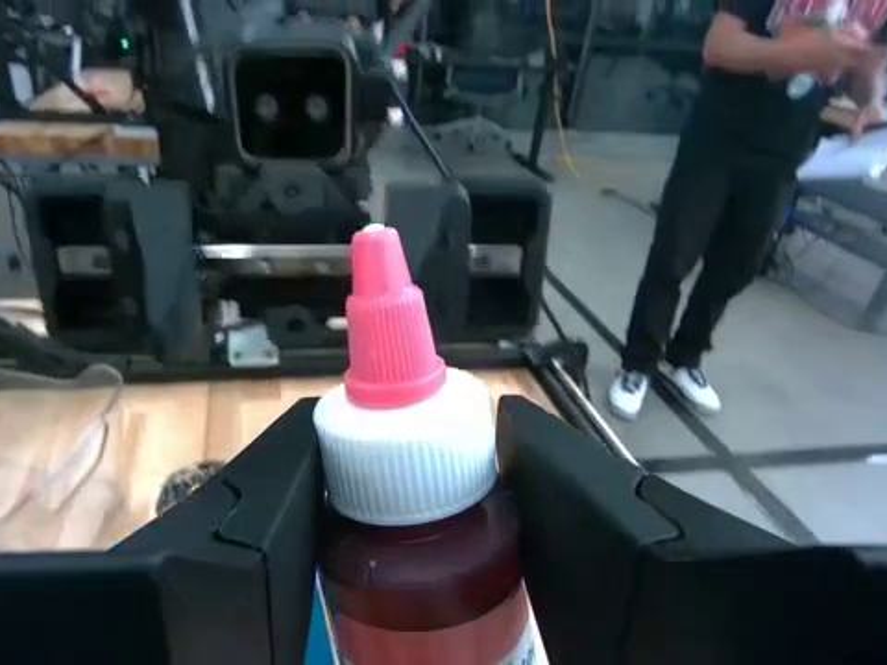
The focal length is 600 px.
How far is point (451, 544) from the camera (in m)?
0.083
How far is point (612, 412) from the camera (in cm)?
204.0
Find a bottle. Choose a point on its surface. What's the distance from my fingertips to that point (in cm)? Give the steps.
Where the fingertips would meet: pixel (425, 429), depth ≈ 10.9 cm
Bottle: pixel (420, 562), depth ≈ 8.1 cm
Ahead = object depth - fingertip depth = 8.1 - 10.9 = -2.8 cm
Right of the fingertips ≈ -0.3 cm
Down from the fingertips ≈ 1.3 cm
Total distance = √(ahead² + right² + down²) = √((-2.8)² + (-0.3)² + 1.3²) = 3.1 cm
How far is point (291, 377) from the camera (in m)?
0.637
